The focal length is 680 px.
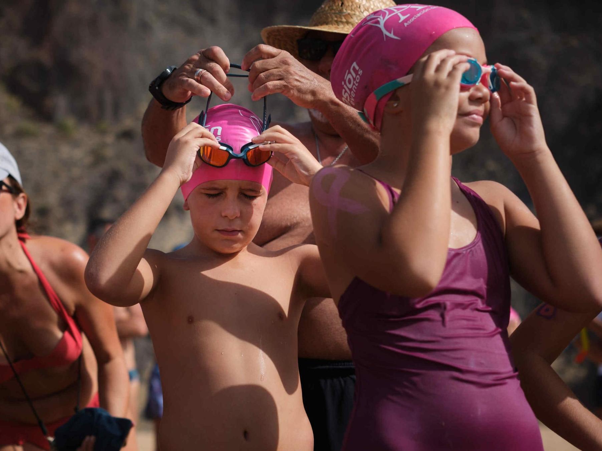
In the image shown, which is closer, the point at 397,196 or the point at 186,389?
the point at 397,196

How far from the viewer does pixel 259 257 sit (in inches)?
116

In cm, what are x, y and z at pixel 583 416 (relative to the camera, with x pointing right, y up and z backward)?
(100, -68, -239)

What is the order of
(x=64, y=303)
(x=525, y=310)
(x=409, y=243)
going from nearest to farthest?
(x=409, y=243), (x=64, y=303), (x=525, y=310)

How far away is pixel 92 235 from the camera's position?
751cm

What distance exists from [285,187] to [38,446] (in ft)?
6.84

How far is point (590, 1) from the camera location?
1871 cm

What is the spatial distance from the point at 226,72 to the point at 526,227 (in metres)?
1.43

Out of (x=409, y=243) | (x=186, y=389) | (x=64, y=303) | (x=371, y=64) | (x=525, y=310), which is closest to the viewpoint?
(x=409, y=243)

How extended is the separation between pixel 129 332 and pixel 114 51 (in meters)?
13.4

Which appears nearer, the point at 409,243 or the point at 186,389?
the point at 409,243

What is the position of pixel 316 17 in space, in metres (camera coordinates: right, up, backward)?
(0.09, 1.15, -3.75)

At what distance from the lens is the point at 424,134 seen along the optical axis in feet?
6.08

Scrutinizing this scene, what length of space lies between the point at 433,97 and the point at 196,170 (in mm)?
1250

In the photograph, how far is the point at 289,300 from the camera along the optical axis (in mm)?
2854

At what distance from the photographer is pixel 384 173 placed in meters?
2.17

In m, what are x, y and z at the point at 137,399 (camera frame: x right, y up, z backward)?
(-1.91, -2.03, -7.92)

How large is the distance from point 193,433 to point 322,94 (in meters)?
1.46

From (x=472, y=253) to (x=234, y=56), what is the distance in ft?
58.5

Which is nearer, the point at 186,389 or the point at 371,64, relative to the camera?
the point at 371,64

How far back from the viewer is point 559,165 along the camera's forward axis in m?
15.4

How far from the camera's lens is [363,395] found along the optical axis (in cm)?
202

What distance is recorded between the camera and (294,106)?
18096 millimetres
